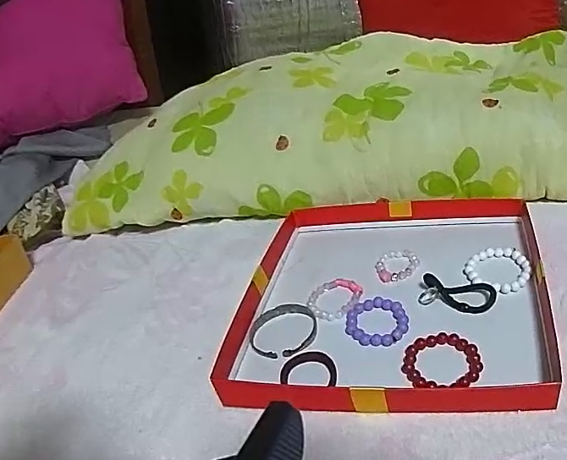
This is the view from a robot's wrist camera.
<question>Point [239, 206] vs point [446, 375], which is nearer the lens?</question>
<answer>point [446, 375]</answer>
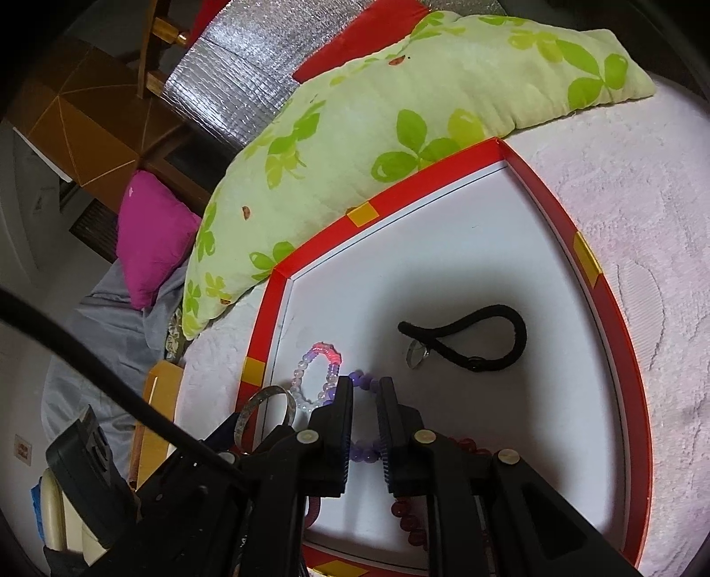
<question>Point [510, 109] vs point [500, 300], which is nearer the lens?</question>
<answer>point [500, 300]</answer>
